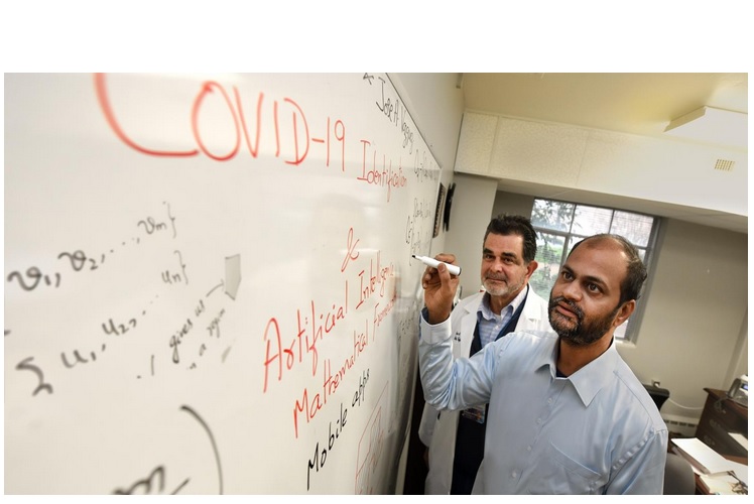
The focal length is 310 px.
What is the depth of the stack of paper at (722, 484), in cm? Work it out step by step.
Endpoints: (700, 483), (745, 483)
Physical size ≈ 20.7 cm
Size in the image = 745 - 700 = 45 px
Distance = focal length * physical size / size in the image = 310 * 20.7 / 45 = 142.6 cm
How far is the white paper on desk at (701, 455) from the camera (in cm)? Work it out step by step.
Endpoints: (675, 438), (723, 472)
Physical size ≈ 30.5 cm
Size in the image = sqrt((723 - 675)^2 + (472 - 438)^2) = 59 px
Distance = focal length * physical size / size in the image = 310 * 30.5 / 59 = 160.3 cm
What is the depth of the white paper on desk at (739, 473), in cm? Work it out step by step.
Endpoints: (730, 461), (747, 484)
Physical size ≈ 14.2 cm
Size in the image = sqrt((747 - 730)^2 + (484 - 461)^2) = 29 px
Distance = focal length * physical size / size in the image = 310 * 14.2 / 29 = 151.8 cm
